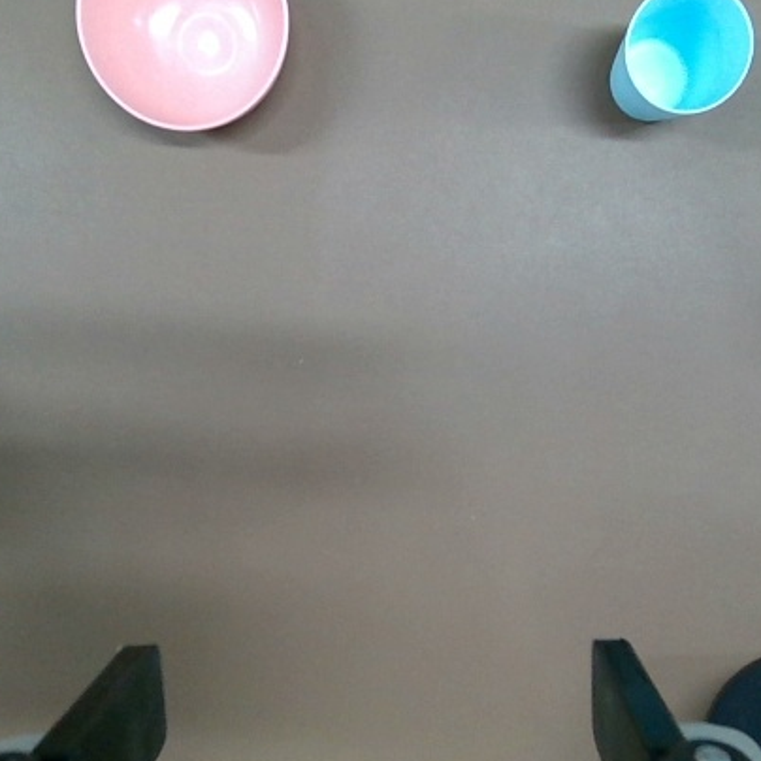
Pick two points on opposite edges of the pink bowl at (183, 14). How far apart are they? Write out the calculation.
Real size ≈ 13.1 cm
Opposite edges: (78, 31), (287, 31)
Size in pixels = 287 - 78 = 209 px
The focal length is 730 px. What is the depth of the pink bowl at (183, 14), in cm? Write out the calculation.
Depth = focal length · real size / size in pixels = 730 · 13.1 / 209 = 45.8 cm
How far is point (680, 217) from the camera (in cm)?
53.0
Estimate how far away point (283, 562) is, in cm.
57.8
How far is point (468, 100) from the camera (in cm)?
51.7
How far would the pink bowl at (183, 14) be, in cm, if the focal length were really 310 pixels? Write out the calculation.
Depth = focal length · real size / size in pixels = 310 · 13.1 / 209 = 19.4 cm
